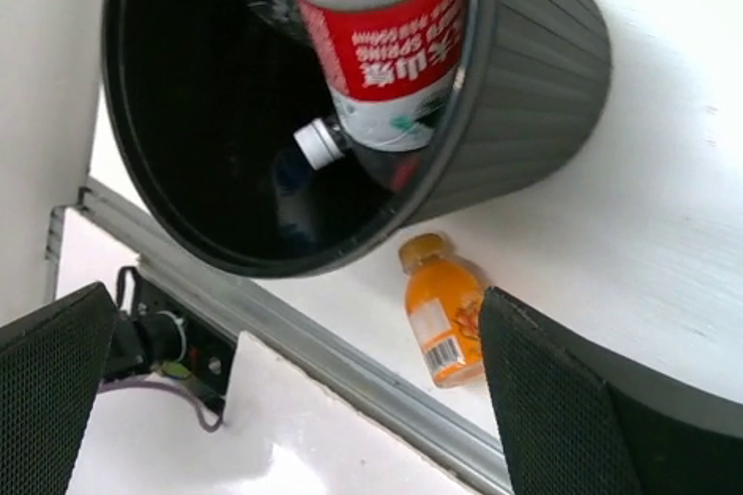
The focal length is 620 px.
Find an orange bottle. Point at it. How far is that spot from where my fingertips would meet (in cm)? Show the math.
Where the fingertips would meet: at (294, 294), depth: about 14.9 cm
Orange bottle: at (442, 311), depth: about 46.9 cm
Forward = object depth - fingertip depth = 46.9 - 14.9 = 32.0 cm
Right of the fingertips: about 9.9 cm
Down from the fingertips: about 4.8 cm
Total distance = sqrt(forward^2 + right^2 + down^2) = sqrt(32.0^2 + 9.9^2 + 4.8^2) = 33.8 cm
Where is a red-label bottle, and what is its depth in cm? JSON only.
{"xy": [376, 13], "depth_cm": 21.4}
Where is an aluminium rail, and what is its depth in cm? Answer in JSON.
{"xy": [335, 350], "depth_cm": 62.4}
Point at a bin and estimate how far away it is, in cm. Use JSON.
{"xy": [541, 74], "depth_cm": 29.8}
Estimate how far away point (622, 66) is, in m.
0.429
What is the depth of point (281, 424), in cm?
67.4
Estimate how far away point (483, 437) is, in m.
0.526
